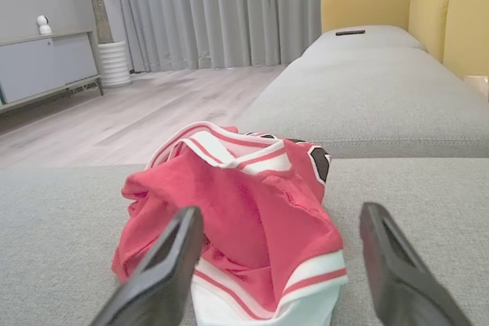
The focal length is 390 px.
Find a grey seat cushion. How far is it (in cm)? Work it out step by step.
Position in the image: (372, 101)
Opposite edges: (251, 104), (486, 101)
Apparent span = √((486 − 251)² + (104 − 101)²) = 235 px
True span ≈ 49.4 cm
Depth = focal length × true span / apparent span = 390 × 49.4 / 235 = 82.0 cm
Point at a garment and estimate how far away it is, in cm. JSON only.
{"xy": [270, 271], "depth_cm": 23.3}
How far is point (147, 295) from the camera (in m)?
0.077
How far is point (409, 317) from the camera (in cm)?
7.5
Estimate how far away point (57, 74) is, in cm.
263.4
